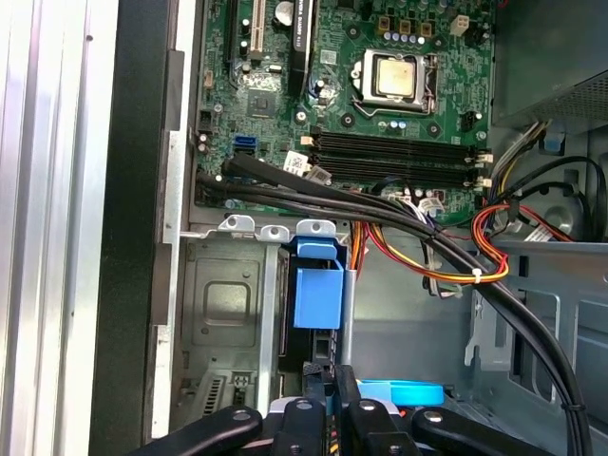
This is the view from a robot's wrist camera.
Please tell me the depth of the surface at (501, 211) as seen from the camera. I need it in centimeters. 31.3 cm
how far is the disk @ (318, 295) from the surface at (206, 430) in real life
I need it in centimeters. 7.8 cm
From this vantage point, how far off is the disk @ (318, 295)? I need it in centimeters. 16.3 cm
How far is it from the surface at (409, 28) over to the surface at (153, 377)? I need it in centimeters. 32.2 cm
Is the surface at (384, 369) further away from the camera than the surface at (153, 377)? Yes
